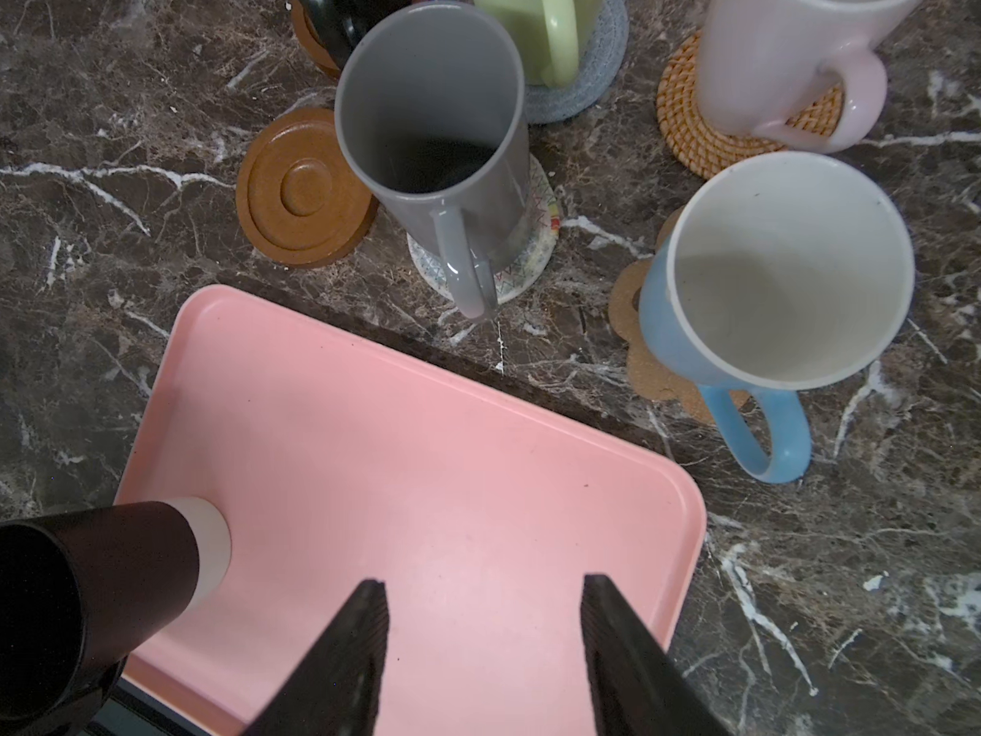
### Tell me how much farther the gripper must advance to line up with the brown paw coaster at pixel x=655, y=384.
I'd say 6.3 inches.

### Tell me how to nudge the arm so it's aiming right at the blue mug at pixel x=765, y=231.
Shift it 5.1 inches to the right and 2.1 inches up.

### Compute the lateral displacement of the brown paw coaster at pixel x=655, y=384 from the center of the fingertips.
It's 4.1 inches to the right.

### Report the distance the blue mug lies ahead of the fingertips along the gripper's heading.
It's 5.4 inches.

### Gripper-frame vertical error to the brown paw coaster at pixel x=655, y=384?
The up/down move of the end effector in its own frame that lines it up with the brown paw coaster at pixel x=655, y=384 is 1.4 inches down.

